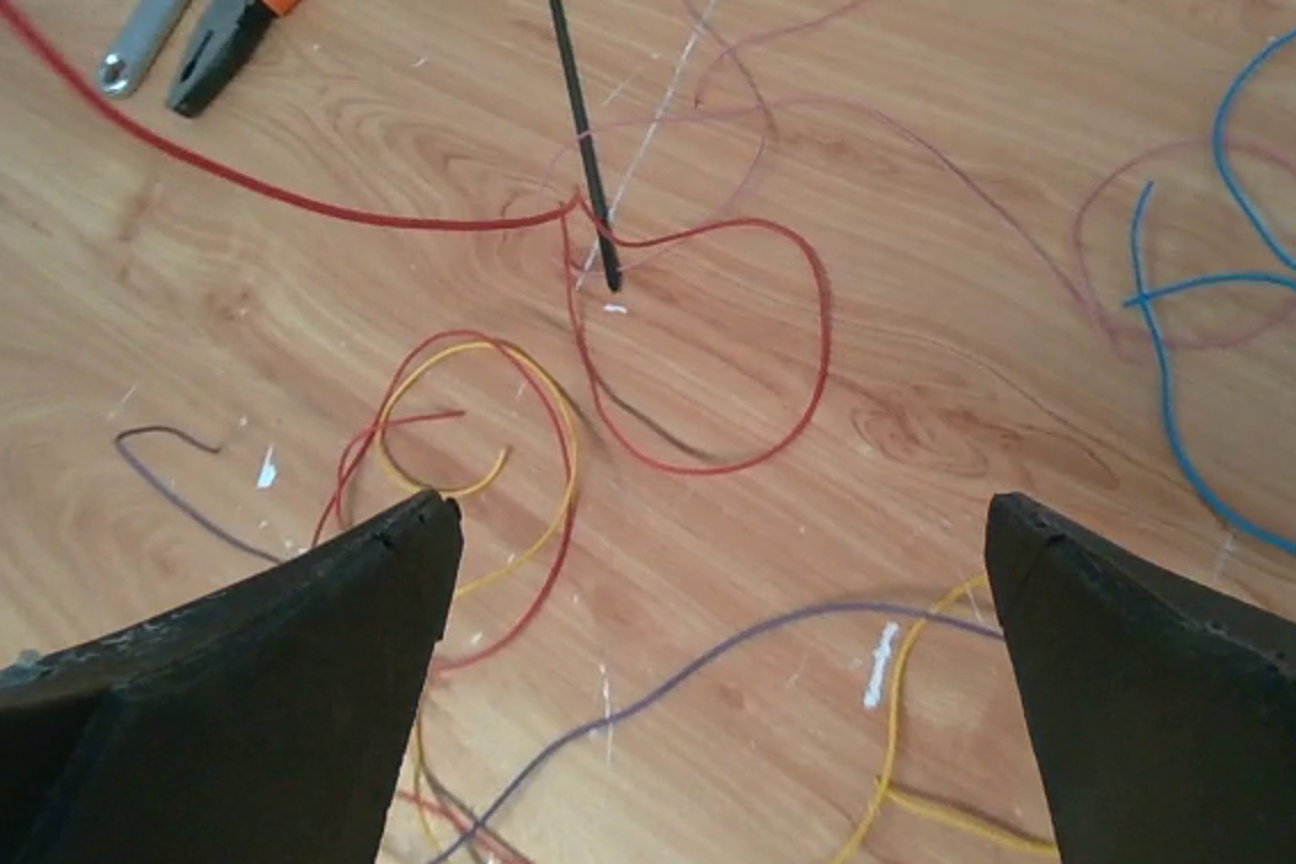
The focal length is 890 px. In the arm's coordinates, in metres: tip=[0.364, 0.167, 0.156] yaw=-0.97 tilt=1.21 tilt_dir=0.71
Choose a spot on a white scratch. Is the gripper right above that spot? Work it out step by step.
White scratch: at (892, 629)
Where the gripper would land: (833, 597)
Error right in the image ≈ 0.018 m
Error up in the image ≈ -0.010 m
Image right, in the arm's axes = (cos(yaw), sin(yaw)) = (cos(-0.97), sin(-0.97)) = (0.565, -0.825)
Image up, in the arm's axes = (-sin(yaw), cos(yaw)) = (0.825, 0.565)
Move = error right × image right + error up × image up = 0.018 × (0.565, -0.825) + (-0.010) × (0.825, 0.565) = (0.002, -0.020) m
Target = tip + move = (0.364, 0.167) + (0.002, -0.020) = (0.366, 0.147) m
Length of the move = √(0.002² + (-0.020)²) = 0.02010 m
Lined up (within 0.02 m)? 0.02010 ≥ 0.02, so no
